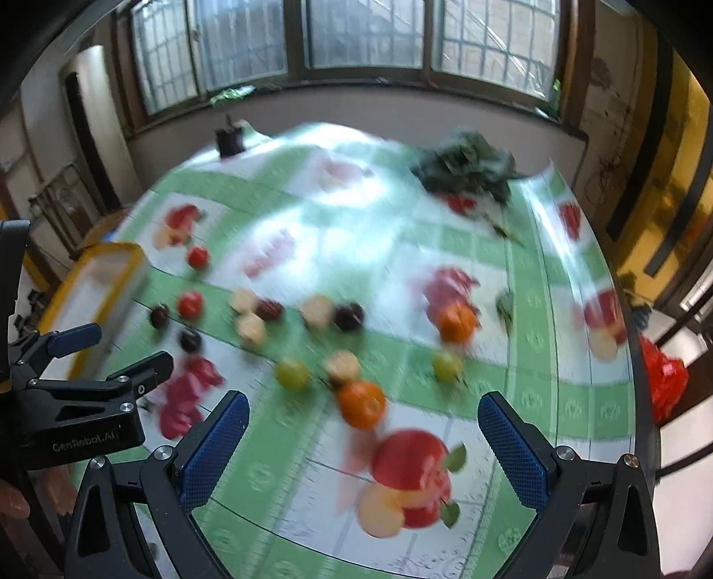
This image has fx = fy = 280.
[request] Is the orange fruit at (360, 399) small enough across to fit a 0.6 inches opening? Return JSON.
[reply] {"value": false}
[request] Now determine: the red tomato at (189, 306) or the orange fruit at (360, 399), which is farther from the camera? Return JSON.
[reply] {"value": "red tomato"}
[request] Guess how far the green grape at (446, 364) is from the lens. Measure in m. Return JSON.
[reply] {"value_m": 0.212}
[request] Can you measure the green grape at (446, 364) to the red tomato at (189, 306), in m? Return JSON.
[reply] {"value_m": 0.254}
